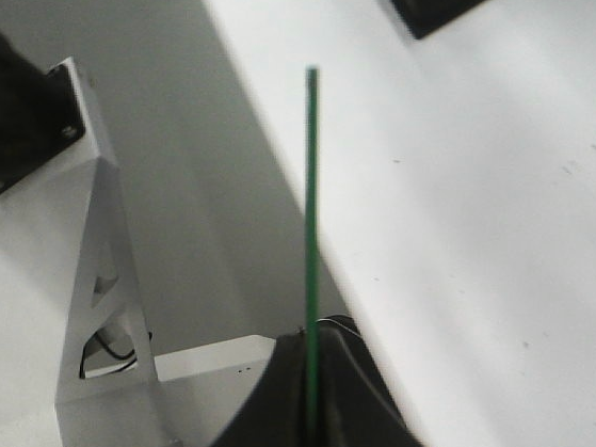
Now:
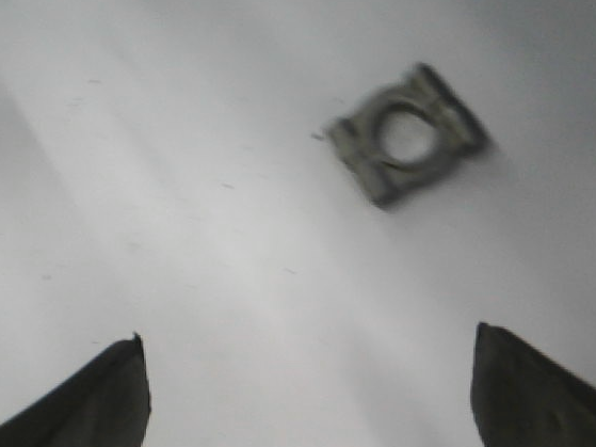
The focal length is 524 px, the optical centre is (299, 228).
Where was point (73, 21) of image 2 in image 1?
[539, 88]
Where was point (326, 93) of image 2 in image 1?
out of view
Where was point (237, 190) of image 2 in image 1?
out of view
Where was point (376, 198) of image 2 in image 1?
out of view
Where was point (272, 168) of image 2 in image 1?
out of view
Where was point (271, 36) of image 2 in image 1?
out of view
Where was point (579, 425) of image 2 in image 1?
on the gripper
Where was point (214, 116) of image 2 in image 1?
out of view
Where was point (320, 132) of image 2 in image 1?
out of view
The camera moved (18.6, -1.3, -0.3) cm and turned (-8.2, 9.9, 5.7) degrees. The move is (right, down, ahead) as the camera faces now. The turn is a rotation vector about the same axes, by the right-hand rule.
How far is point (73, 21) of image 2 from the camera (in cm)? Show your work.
Match in image 1: (539, 88)
Lens distortion: small
Corrected for the turn = (539, 88) rotated by (8.2, -9.9, -5.7) degrees = (428, -4)
Disparity in x = 428 − 73 = 355 px
Pixels from centre = 428 − 299 = 129 px
Depth = (focal length × move right − pixels from centre × move ahead) ÷ disparity = (524 × 18.6 − 129 × (-0.3)) ÷ 355 = (9746.4 − (-38.7)) ÷ 355 = 9785.1 ÷ 355 = 27.6 cm
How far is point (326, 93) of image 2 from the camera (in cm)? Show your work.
Match in image 1: out of view, so can't triangulate
Depth ≈ 23.9 cm
